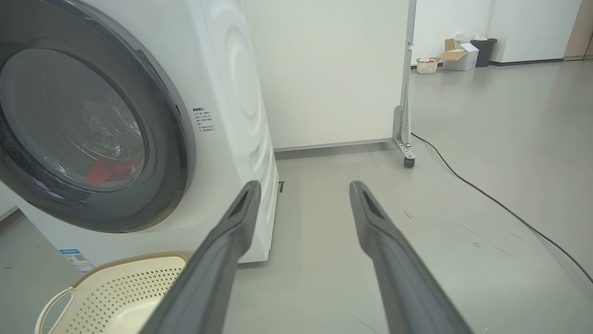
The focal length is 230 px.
The point at x=440, y=221 — depth (m)? Roughly is fine. Looks like 0.69 m.
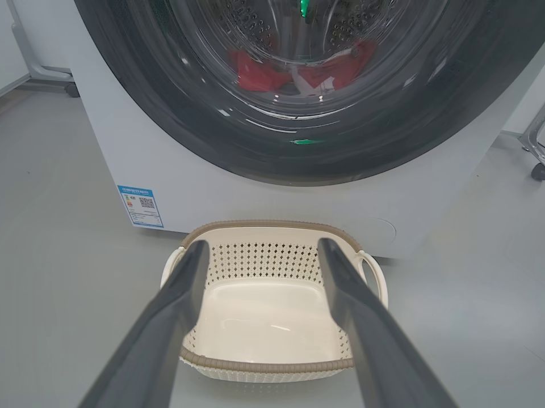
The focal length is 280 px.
The point at x=79, y=135 — depth (m)? Roughly is fine. Looks like 0.83 m.
